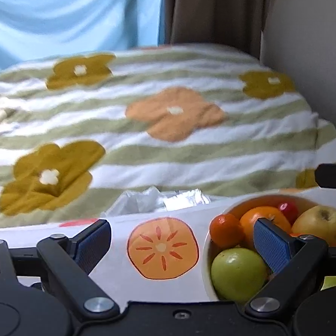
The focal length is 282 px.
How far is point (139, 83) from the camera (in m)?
0.962
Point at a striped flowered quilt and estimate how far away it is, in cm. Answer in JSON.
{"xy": [150, 124], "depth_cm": 78.6}
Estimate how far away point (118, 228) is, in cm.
33.3
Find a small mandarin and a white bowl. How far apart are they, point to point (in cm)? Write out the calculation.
Small mandarin: pixel (225, 230), depth ~ 27.8 cm
White bowl: pixel (209, 257), depth ~ 27.4 cm
Offset across the image ~ 3.2 cm
Depth offset = 27.8 - 27.4 = 0.4 cm
Straight-line distance = sqrt(offset across the image**2 + depth offset**2) = sqrt(3.2**2 + 0.4**2) = 3.2 cm
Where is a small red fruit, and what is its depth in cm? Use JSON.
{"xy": [288, 210], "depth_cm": 32.3}
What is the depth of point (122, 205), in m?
0.468
